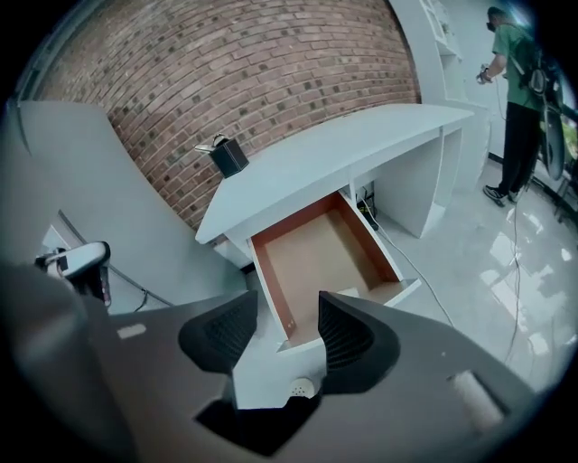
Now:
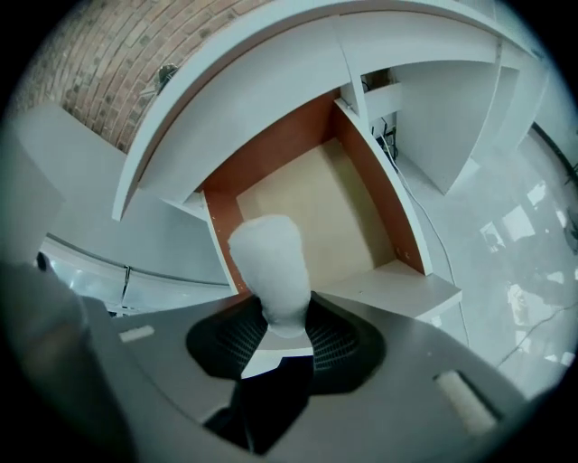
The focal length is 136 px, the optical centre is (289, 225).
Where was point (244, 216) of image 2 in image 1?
[270, 256]
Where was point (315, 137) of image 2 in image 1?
[323, 209]
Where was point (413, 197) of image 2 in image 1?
[393, 243]
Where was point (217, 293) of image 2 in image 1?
hidden
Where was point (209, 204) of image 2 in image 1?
[254, 244]
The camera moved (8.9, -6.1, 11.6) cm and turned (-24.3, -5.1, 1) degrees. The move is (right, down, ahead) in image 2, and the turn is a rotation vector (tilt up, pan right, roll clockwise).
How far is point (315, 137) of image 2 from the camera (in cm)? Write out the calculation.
In image 1: (323, 209)
Lens distortion: too large to triangulate
Depth ≈ 21.8 cm
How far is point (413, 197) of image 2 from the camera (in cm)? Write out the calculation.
In image 1: (393, 243)
Lens distortion: too large to triangulate
Depth ≈ 58.5 cm
